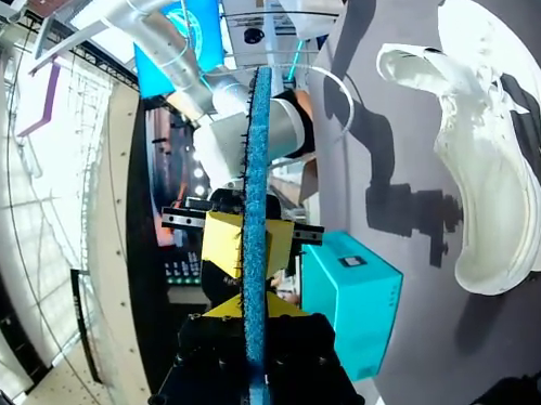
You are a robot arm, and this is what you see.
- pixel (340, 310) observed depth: 369 millimeters
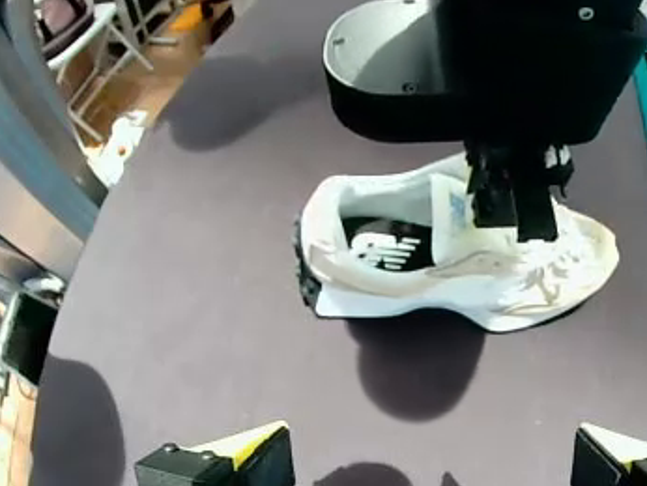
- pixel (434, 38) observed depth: 135 millimeters
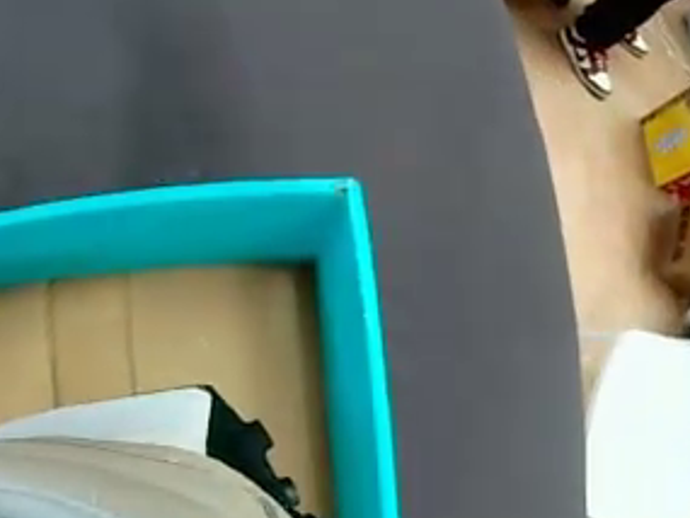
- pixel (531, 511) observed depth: 390 millimeters
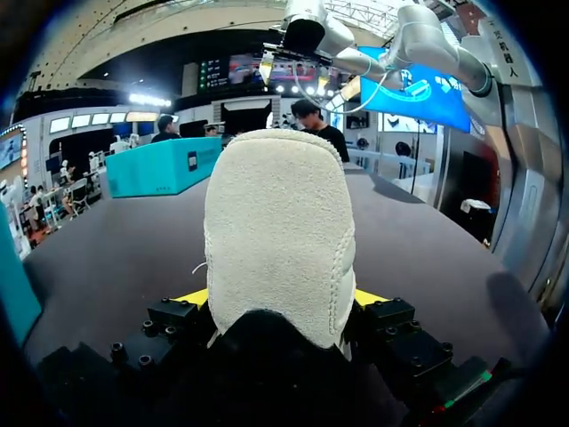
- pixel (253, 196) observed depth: 60 millimeters
